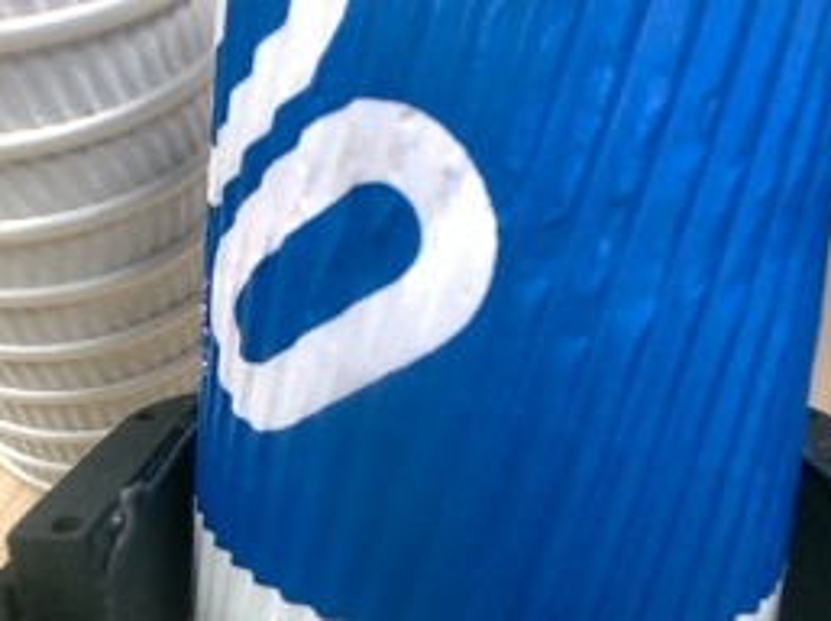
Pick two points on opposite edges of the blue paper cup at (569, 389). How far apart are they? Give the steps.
Physical size ≈ 5.3 cm
Opposite edges: (206, 374), (807, 399)
Size in pixels = √((807 − 206)² + (399 − 374)²) = 602 px
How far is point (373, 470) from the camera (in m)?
0.06
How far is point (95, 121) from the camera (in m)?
0.10
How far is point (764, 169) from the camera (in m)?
0.05
